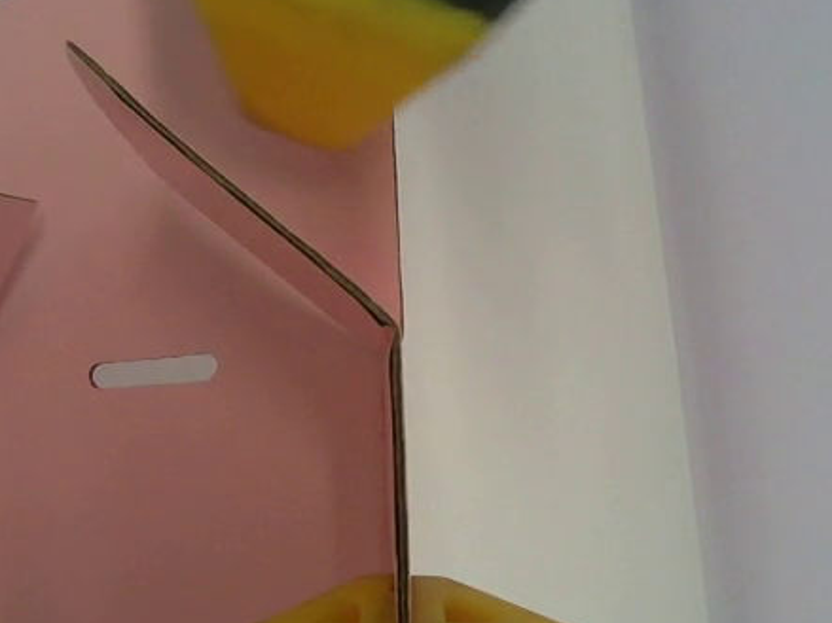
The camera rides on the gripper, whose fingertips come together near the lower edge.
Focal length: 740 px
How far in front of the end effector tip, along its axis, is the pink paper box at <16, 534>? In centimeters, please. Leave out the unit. 4.0
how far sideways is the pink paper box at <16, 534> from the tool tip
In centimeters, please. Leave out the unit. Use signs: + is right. -7.4
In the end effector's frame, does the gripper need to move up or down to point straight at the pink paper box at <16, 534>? down
